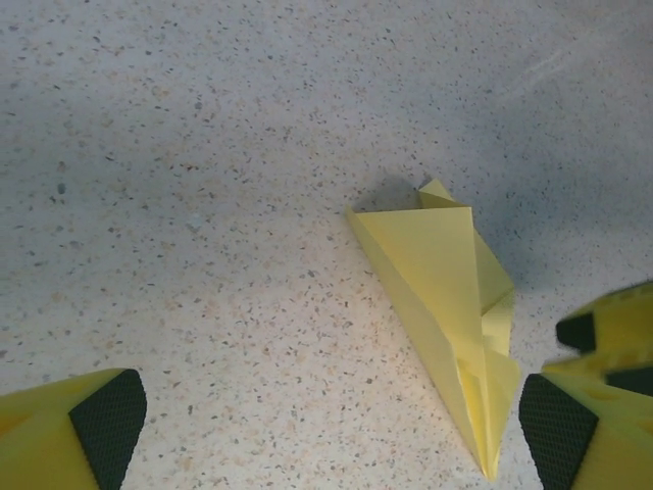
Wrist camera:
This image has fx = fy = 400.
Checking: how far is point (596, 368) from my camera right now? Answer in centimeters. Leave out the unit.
16.9
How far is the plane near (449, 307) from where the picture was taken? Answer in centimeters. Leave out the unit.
23.8
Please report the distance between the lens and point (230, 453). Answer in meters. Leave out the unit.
0.200
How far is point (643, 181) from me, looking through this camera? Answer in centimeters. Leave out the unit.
44.0
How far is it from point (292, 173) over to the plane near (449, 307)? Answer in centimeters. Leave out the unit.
12.6
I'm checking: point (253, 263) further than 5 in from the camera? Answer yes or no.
Yes.
